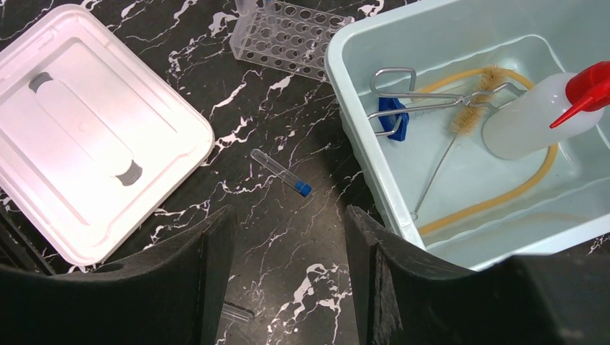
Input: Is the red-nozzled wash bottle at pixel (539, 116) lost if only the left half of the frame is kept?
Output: yes
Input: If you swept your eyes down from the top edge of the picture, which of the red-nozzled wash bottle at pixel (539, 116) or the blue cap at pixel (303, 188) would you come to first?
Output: the red-nozzled wash bottle
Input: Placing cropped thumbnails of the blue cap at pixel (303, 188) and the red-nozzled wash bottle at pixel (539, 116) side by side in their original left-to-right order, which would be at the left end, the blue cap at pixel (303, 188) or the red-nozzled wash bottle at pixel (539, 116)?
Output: the blue cap
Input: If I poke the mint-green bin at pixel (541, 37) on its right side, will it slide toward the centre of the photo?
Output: yes
